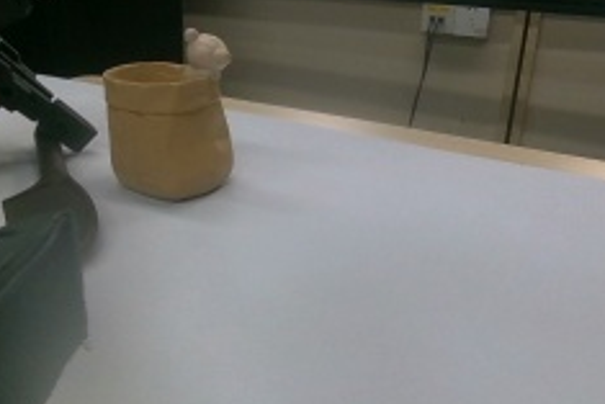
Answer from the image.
The cup measures 3.0 in across.
The cup sits 13.7 in from the camera.
